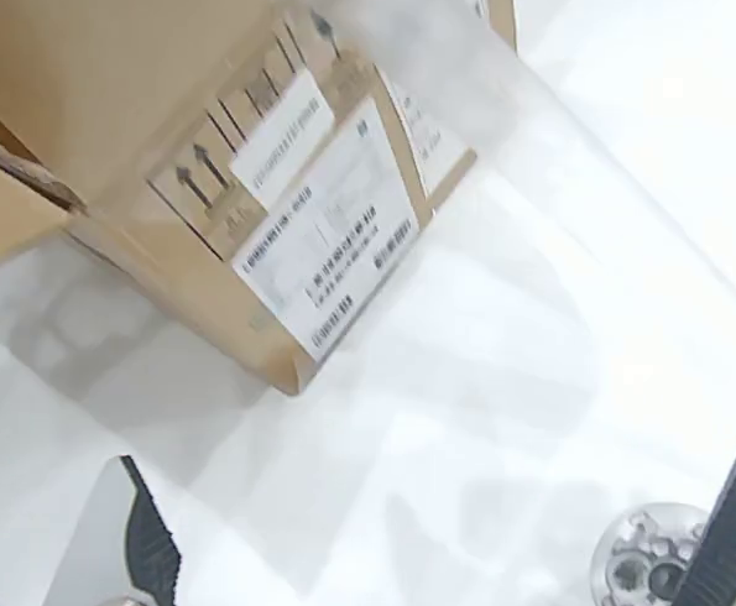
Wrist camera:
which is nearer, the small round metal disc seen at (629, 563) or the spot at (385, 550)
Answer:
small round metal disc seen at (629, 563)
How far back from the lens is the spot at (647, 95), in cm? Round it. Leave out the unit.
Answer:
36
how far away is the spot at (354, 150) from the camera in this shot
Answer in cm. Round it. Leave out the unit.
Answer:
29
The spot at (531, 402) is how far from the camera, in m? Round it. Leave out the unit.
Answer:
0.30
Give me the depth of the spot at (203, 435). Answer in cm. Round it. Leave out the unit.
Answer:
35
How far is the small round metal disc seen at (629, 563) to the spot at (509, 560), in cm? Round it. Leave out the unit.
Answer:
8
